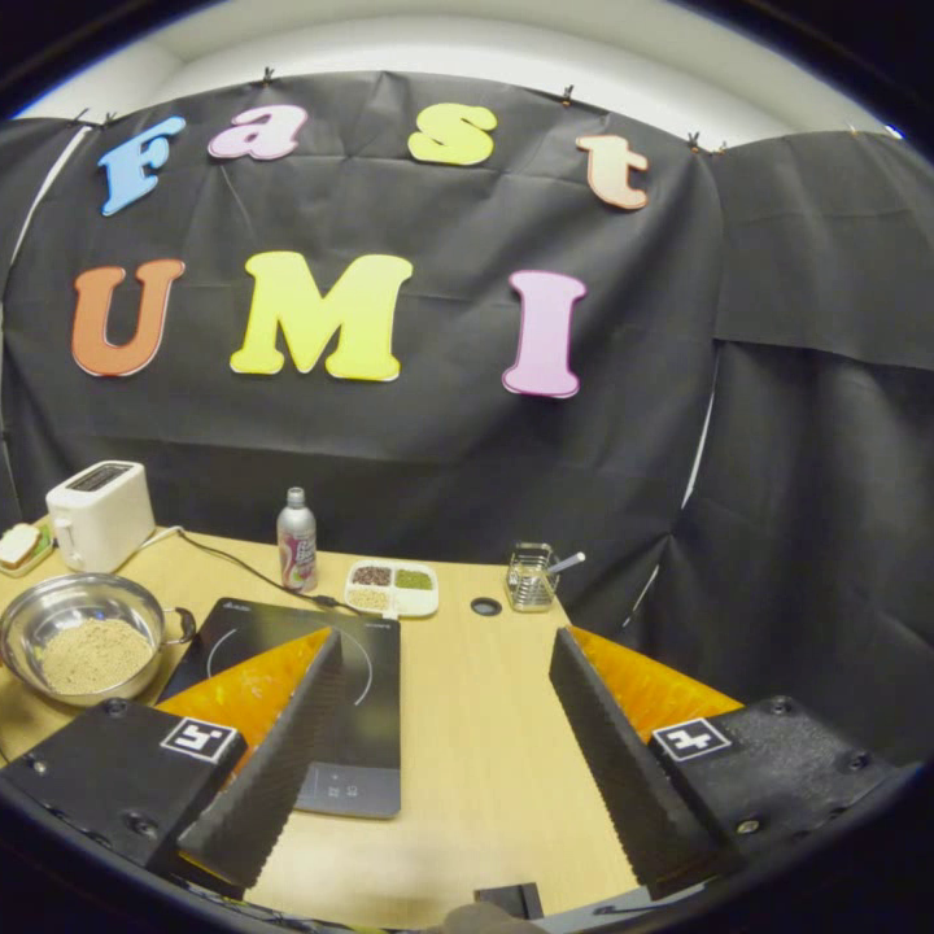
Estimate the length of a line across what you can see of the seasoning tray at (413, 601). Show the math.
Actual size ≈ 16.3 cm
Edge pixels: (345, 583), (438, 592)
Size in the image = sqrt((438 - 345)^2 + (592 - 583)^2) = 93 px
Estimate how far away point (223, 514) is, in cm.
86.3
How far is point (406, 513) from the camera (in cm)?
90.6
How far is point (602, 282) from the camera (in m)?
0.764
